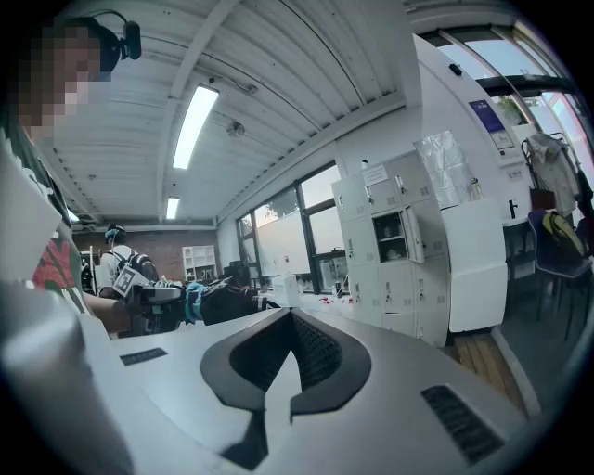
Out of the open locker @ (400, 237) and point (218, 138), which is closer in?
open locker @ (400, 237)
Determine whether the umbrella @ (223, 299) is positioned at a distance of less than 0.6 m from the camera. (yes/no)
yes
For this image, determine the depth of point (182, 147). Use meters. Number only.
1.16
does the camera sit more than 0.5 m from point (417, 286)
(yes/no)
yes
